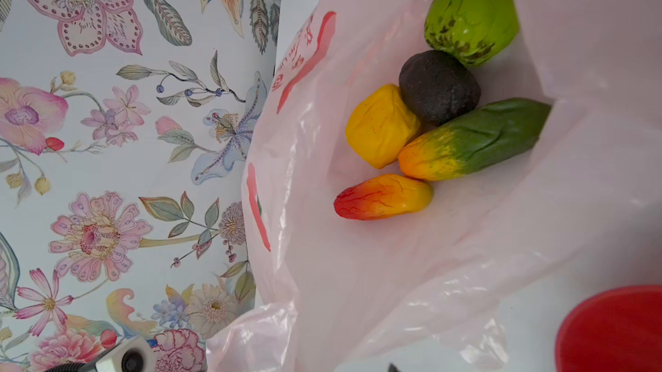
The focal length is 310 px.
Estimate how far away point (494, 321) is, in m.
0.278
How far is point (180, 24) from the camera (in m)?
0.523
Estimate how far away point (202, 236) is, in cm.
63.2
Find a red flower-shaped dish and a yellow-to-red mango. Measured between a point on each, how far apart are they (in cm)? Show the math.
Red flower-shaped dish: at (649, 345), depth ≈ 18.6 cm
Yellow-to-red mango: at (386, 196), depth ≈ 32.2 cm
Difference across the image ≈ 15.0 cm
Depth difference = 32.2 − 18.6 = 13.6 cm
Total distance = √(difference across the image² + depth difference²) = √(15.0² + 13.6²) = 20.2 cm
